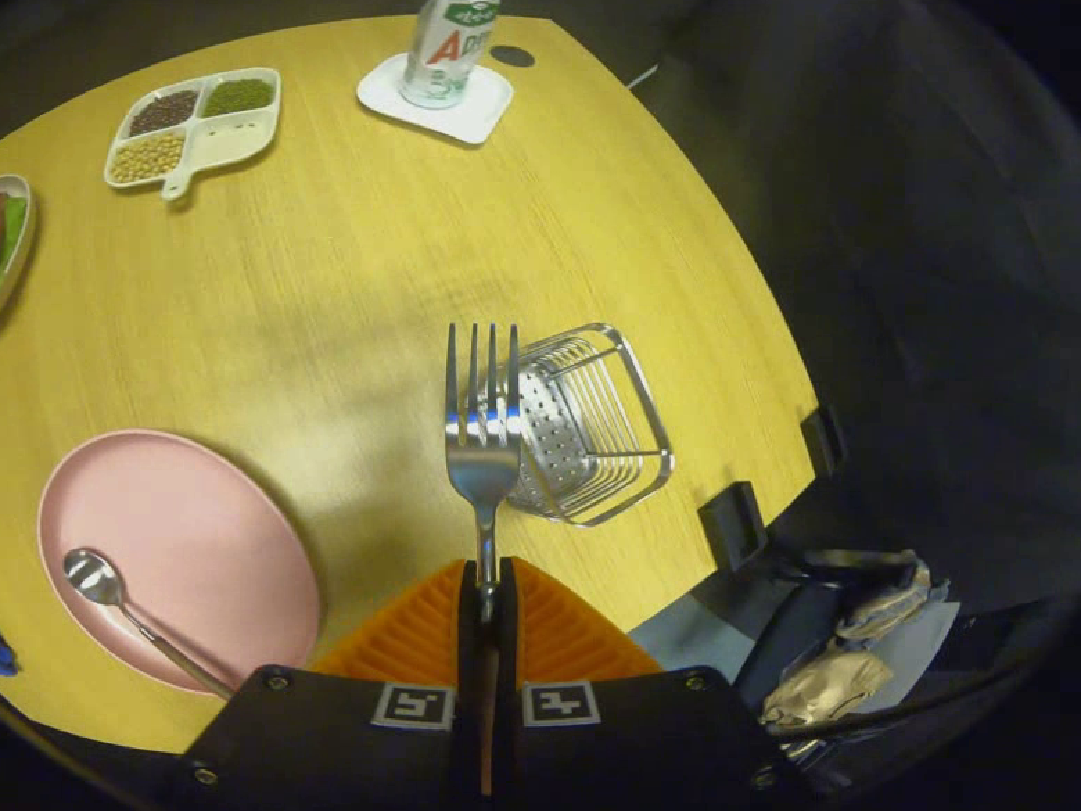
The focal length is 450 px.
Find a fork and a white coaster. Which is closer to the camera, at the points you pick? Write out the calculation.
Fork: at (499, 472), depth: about 14.6 cm
White coaster: at (462, 122), depth: about 36.4 cm
Compare the depths: 14.6 < 36.4
Answer: fork
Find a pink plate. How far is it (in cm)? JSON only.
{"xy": [147, 499], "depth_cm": 21.0}
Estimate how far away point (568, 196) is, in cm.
38.7
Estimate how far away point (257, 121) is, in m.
0.293
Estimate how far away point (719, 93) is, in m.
0.535
